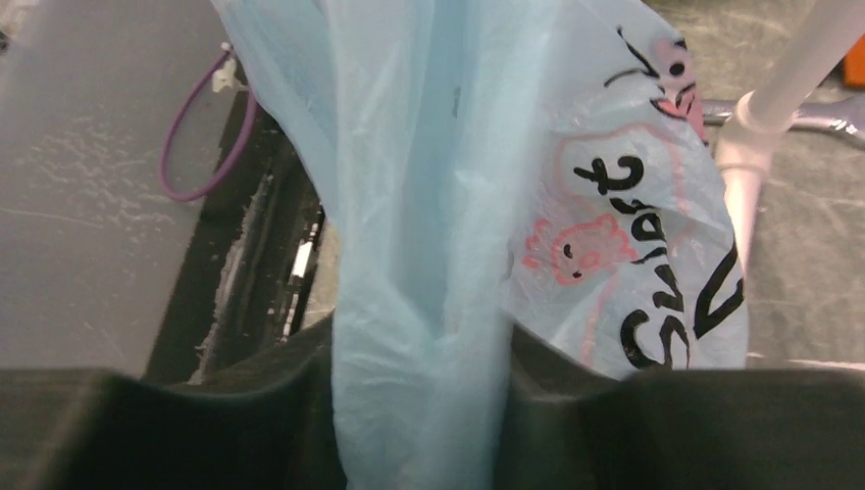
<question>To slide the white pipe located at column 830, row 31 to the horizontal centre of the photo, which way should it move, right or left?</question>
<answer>Left.</answer>
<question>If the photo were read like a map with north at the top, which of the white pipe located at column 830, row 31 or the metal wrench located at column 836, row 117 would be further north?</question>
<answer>The white pipe.</answer>
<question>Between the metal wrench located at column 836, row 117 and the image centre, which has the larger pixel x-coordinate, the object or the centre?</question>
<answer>The object.</answer>
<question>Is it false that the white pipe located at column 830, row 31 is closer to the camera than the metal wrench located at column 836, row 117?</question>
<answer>No.</answer>
